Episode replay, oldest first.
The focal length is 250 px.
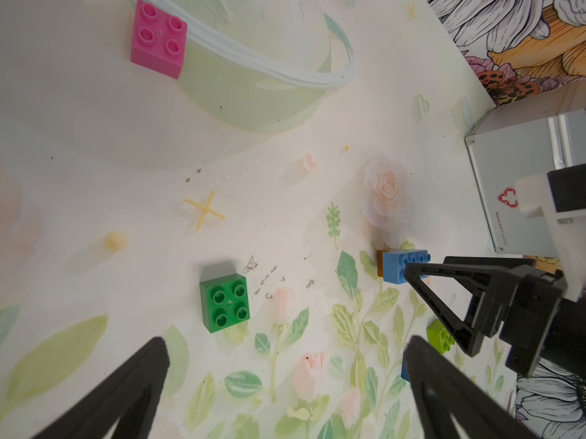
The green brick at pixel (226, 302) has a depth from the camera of 18.5 centimetres.
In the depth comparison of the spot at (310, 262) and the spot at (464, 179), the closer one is the spot at (310, 262).
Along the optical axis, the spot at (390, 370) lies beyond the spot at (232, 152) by 11.5 centimetres.
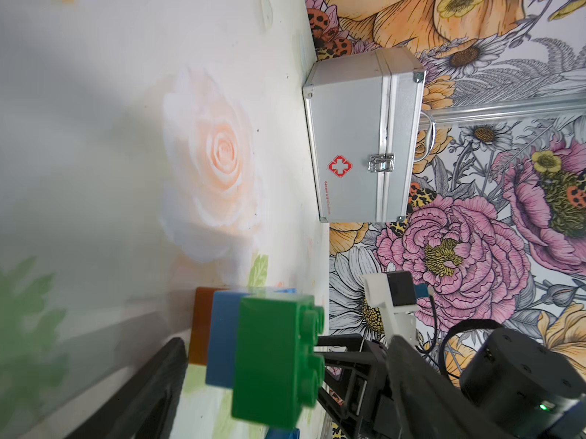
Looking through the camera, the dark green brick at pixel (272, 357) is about 7.0 centimetres away.
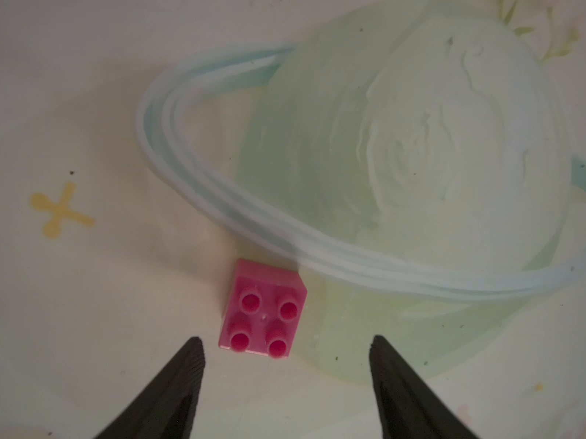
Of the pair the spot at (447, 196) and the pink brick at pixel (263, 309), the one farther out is the spot at (447, 196).
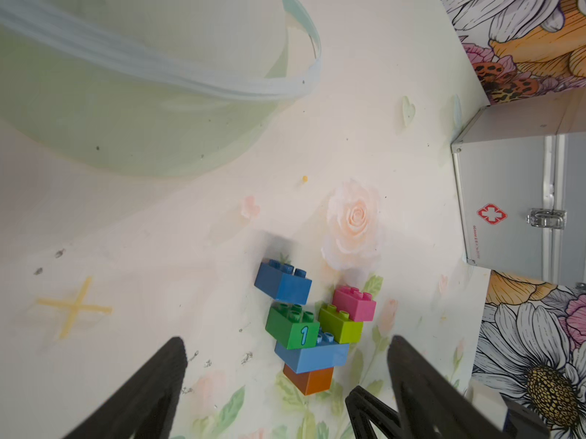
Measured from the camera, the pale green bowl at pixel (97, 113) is 13.2 centimetres away.
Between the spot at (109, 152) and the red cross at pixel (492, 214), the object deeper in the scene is the red cross at pixel (492, 214).
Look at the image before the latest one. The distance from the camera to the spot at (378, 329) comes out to 14.4 centimetres.
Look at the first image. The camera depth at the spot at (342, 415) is 27.7 centimetres.
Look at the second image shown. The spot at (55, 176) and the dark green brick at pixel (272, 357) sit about 7.2 centimetres from each other.
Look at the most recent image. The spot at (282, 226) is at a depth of 21.8 centimetres.
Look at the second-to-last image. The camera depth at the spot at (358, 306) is 13.9 centimetres.
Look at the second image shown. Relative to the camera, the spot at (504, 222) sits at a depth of 65.1 centimetres.
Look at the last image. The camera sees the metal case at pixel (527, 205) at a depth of 38.5 centimetres.
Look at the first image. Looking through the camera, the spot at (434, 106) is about 41.3 centimetres away.
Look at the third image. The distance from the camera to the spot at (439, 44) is 12.2 centimetres.
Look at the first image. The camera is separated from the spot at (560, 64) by 47.0 centimetres.
